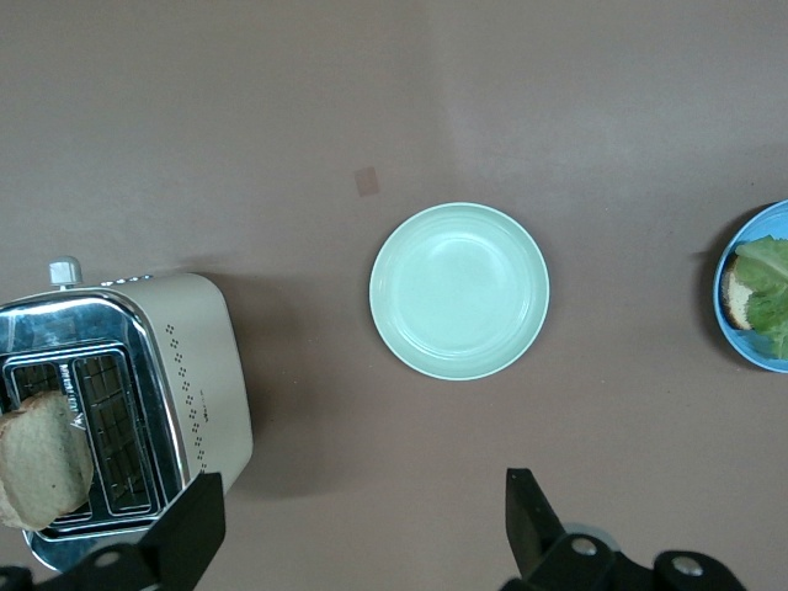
Say whether the bread slice is less than 20 cm from the pincer tips.
A: No
B: Yes
A
